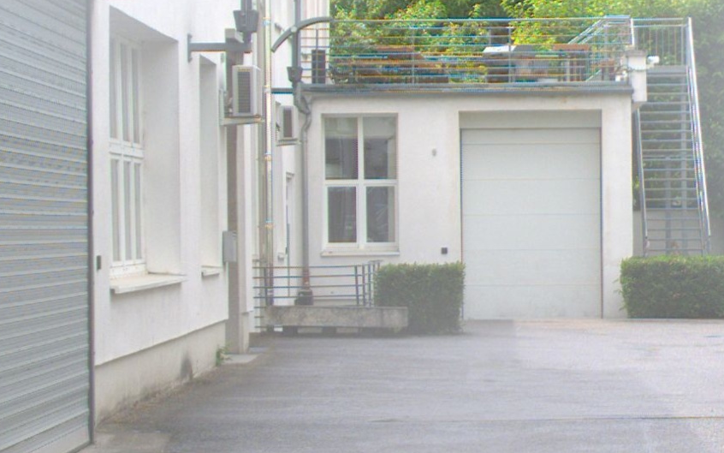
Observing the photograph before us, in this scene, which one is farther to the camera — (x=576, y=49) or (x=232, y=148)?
(x=576, y=49)

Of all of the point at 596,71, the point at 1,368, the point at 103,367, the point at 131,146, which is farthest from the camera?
the point at 596,71

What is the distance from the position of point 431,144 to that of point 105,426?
98.8ft

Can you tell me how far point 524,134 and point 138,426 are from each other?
96.9 ft

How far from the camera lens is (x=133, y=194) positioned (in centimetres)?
2186

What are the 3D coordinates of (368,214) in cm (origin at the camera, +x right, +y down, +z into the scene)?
(11, -21, 5097)

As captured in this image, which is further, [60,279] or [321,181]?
[321,181]

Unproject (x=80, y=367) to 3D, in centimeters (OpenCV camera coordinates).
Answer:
(-187, 93, 1954)

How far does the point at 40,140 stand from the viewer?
58.5 ft

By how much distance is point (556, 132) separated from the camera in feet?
167

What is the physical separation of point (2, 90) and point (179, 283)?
8679 mm

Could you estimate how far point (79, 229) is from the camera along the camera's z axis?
19.3 meters

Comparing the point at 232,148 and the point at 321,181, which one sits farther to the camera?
the point at 321,181

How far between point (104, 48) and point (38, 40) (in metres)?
2.98

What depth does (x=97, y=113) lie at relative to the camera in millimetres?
20254

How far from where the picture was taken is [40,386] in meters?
17.9

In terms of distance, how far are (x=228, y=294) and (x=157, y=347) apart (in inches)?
220

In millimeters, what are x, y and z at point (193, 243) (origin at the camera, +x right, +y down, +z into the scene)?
(-1532, 155, 26898)

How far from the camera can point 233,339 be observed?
1158 inches

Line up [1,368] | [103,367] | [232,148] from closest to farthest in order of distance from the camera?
[1,368] → [103,367] → [232,148]

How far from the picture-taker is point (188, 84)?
26.9 meters

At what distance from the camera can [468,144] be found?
50.4m

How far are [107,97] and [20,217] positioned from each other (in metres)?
3.88
